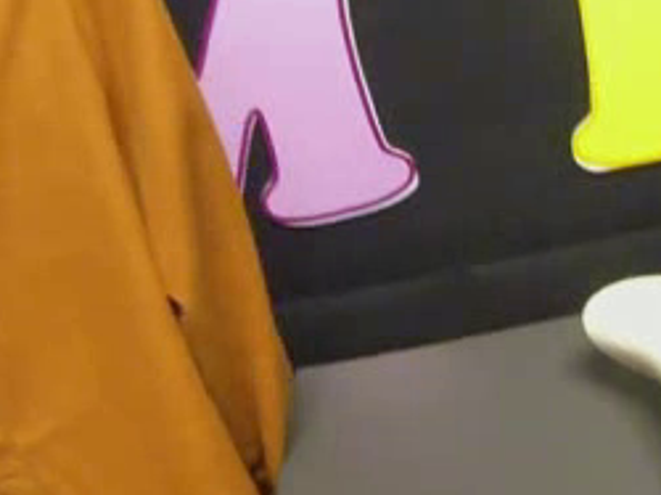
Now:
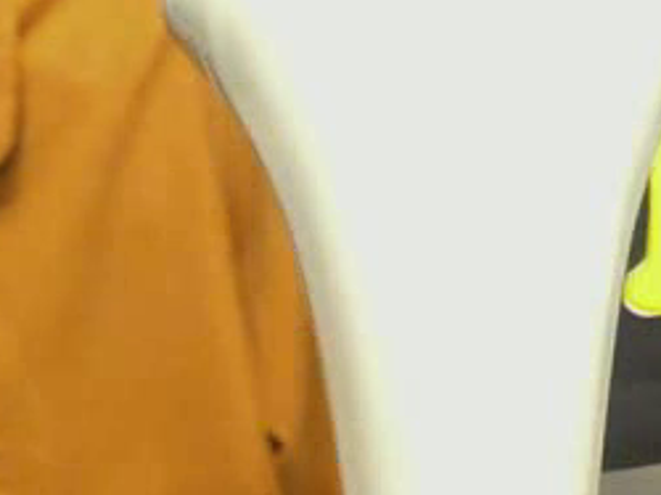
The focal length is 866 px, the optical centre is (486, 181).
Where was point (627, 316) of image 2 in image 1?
[580, 171]
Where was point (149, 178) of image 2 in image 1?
[35, 79]
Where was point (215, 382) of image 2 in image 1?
[118, 256]
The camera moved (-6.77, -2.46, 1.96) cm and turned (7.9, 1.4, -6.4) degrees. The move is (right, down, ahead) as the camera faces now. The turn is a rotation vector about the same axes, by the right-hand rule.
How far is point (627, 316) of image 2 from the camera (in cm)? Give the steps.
In image 1: (580, 171)
Lens distortion: too large to triangulate
Estimated depth: about 84.1 cm
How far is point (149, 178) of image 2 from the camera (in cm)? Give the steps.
In image 1: (35, 79)
Lens distortion: too large to triangulate
Estimated depth: about 31.5 cm
